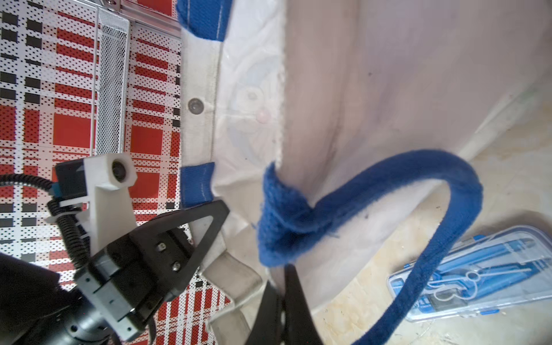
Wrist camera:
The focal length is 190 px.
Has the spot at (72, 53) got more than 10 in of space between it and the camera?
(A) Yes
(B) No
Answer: A
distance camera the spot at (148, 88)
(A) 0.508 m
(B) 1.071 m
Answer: A
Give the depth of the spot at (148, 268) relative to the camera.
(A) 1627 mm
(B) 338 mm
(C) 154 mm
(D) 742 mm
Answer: C
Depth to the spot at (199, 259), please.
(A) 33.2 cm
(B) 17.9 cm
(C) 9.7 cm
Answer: B
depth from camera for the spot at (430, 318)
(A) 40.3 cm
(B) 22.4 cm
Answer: B
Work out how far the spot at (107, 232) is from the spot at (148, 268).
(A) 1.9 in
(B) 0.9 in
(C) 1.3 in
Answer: A
